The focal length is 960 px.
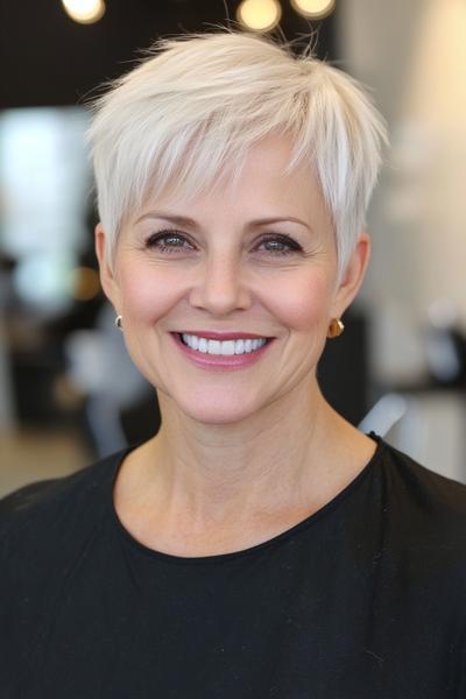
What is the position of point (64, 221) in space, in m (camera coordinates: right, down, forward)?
(-1.03, -0.78, 5.86)

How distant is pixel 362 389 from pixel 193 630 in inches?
78.7

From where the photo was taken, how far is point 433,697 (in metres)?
1.13

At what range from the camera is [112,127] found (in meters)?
1.23

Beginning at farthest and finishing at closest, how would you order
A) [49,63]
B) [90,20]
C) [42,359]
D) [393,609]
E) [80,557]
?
[42,359]
[49,63]
[90,20]
[80,557]
[393,609]

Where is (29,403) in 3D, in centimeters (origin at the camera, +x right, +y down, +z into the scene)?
(-124, 33, 586)

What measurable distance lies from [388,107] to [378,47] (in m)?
0.21

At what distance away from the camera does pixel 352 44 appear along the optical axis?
3322mm

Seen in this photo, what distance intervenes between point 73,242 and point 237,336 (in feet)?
15.5

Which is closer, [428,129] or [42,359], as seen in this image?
[428,129]

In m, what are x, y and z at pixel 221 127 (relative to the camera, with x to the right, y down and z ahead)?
(-0.01, -0.27, 1.16)

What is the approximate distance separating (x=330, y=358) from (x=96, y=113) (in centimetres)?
198

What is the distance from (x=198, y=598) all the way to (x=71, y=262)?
4615 mm

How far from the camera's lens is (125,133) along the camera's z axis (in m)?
1.21

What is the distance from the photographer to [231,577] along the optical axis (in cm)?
126

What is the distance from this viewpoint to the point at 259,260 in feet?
3.91

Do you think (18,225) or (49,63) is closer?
(49,63)

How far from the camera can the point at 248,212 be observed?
116cm

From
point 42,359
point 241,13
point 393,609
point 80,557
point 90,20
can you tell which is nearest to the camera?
point 393,609

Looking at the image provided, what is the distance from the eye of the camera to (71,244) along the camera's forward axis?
579 centimetres

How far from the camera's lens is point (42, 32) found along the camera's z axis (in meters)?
2.89

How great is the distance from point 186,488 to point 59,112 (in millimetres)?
3651
